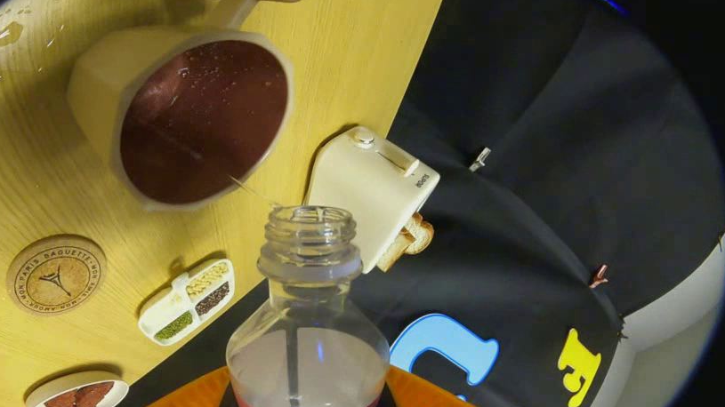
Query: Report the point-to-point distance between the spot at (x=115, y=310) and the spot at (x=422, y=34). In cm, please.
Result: around 63.6 cm
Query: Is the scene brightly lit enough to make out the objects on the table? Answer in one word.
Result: Yes
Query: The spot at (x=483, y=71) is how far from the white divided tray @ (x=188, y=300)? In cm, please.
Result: around 102.0 cm
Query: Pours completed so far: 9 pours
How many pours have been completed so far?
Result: So far, 9 pours have been completed.
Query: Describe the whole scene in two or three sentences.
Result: A clear bottle is held near a cream-coloured vessel with a dark reddish inside, over a light wood-patterned surface. Nearby are a toy-like toaster with bread, a round cork-coloured coaster and small dishes with coloured contents. Black fabric forms the backdrop, with a blue shape and a yellow shape on it.
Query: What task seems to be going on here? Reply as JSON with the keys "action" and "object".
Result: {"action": "pouring", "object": "clear bottle"}
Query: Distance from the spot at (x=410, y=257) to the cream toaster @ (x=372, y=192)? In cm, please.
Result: around 44.3 cm
